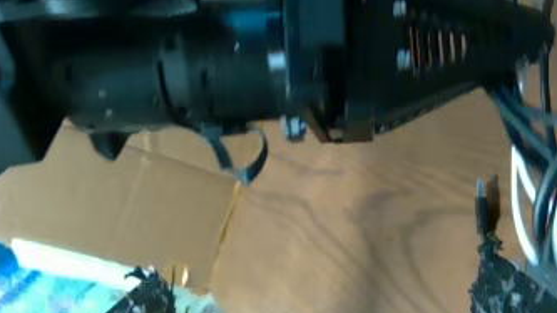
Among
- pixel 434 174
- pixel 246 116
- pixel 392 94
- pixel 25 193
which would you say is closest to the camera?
pixel 392 94

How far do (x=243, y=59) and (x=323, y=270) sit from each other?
0.39m

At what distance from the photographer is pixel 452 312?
1.177ft

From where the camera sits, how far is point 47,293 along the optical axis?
0.95m

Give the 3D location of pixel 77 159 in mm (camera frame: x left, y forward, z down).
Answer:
(335, 933, 4)

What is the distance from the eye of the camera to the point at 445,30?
206 millimetres

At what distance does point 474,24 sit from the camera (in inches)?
8.16

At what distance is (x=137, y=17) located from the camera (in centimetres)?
21.8

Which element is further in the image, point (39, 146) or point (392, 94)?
point (39, 146)

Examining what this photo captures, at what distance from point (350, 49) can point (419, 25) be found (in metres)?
0.03

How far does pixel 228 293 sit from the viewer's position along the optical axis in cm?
85.9

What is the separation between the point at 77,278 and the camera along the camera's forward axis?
0.96m

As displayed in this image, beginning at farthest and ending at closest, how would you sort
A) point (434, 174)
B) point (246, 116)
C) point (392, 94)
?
point (434, 174), point (246, 116), point (392, 94)

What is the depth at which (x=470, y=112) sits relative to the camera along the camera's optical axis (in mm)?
404

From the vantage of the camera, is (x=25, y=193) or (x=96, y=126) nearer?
(x=96, y=126)

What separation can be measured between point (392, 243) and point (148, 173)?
60.6 centimetres

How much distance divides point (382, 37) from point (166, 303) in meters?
0.14

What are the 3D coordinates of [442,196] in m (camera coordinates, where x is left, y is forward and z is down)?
(-0.124, 0.406, 0.030)

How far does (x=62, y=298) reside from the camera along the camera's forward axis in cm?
95.5

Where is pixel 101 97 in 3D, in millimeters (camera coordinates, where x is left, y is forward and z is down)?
(71, 221, -24)

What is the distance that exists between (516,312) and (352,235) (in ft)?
1.50

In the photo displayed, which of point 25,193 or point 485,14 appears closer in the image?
point 485,14
